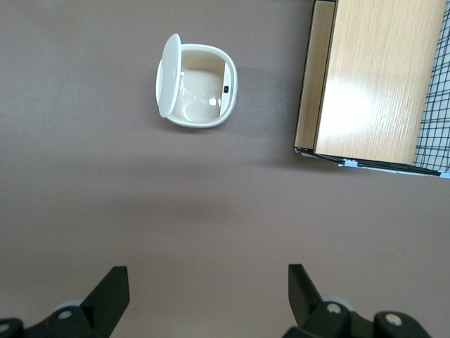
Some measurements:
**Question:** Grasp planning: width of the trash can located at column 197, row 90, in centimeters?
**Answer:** About 13.4 cm across.

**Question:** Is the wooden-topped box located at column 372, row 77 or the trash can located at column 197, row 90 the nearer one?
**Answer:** It looks like the wooden-topped box is nearer.

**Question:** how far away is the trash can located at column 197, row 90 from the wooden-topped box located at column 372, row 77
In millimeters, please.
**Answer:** Roughly 326 mm.

